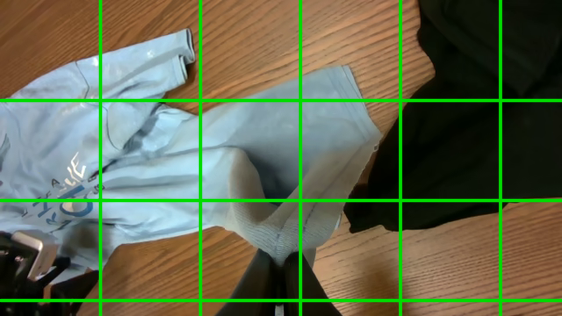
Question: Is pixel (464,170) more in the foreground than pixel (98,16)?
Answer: yes

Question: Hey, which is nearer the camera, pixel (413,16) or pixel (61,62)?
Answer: pixel (413,16)

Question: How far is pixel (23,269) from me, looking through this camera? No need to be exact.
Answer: 31 cm

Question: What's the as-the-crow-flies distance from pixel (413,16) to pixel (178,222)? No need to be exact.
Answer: 36 cm

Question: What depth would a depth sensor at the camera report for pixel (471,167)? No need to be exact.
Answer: 25 cm

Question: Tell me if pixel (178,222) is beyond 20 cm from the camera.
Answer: yes

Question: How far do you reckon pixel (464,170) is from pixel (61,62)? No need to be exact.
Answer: 51 cm

